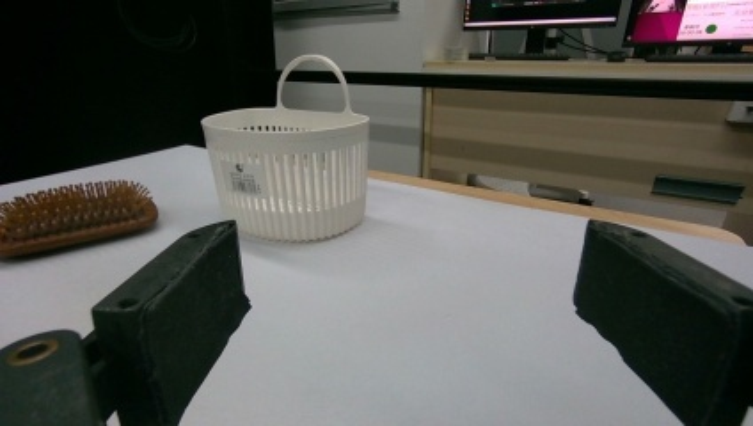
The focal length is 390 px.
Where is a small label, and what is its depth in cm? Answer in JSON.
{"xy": [244, 178], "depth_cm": 32.4}
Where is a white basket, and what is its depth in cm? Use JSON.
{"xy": [288, 155], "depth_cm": 30.7}
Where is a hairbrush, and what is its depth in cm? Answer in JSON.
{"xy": [64, 217], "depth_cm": 33.4}
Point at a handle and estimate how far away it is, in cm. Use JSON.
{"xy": [317, 57], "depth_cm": 37.4}
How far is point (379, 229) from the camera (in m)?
0.37
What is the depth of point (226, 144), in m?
0.32
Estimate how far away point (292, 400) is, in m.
0.19
